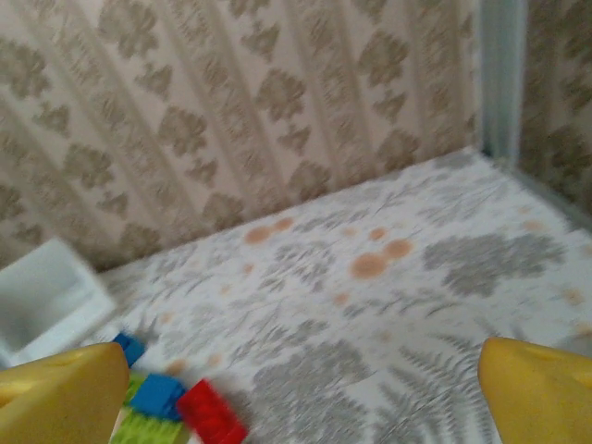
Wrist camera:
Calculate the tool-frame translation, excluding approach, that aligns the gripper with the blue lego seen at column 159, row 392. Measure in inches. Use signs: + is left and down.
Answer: (5, 8)
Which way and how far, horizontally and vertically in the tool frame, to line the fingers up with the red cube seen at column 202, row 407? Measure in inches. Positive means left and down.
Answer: (3, 8)
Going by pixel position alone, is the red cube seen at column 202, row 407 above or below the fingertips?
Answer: below
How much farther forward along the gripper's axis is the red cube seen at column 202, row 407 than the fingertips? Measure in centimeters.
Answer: 14
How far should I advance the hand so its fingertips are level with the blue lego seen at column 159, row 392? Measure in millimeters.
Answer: 159
